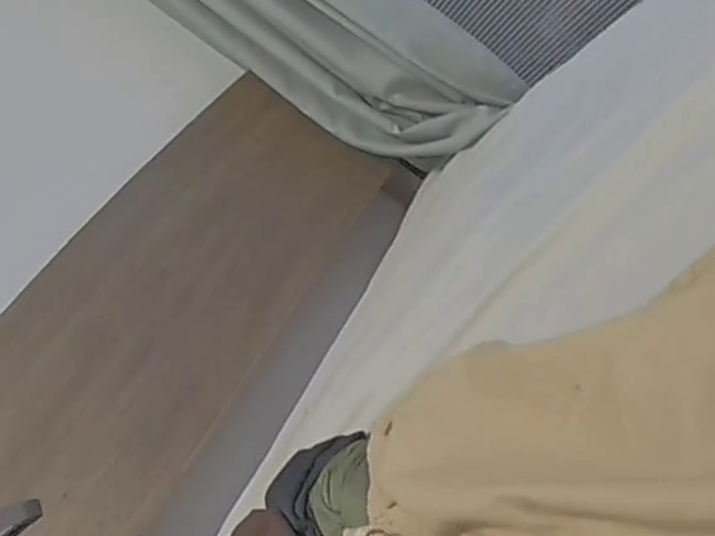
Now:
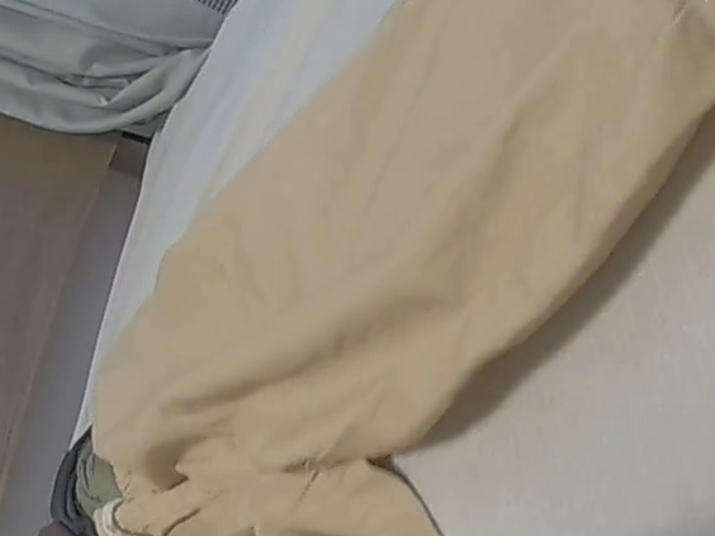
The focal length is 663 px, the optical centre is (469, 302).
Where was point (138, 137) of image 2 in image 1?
[415, 169]
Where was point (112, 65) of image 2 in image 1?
[412, 99]
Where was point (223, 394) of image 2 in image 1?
[578, 516]
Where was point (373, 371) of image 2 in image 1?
out of view
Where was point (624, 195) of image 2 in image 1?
out of view
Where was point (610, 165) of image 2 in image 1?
out of view
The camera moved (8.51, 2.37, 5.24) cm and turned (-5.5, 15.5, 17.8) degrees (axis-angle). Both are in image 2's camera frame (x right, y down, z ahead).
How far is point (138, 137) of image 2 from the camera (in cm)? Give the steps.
Same point in image 1: (415, 169)
Lens distortion: too large to triangulate
Depth by eye ≈ 126.8 cm
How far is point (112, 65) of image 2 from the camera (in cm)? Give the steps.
Same point in image 1: (412, 99)
Lens distortion: too large to triangulate
Depth by eye ≈ 109.9 cm
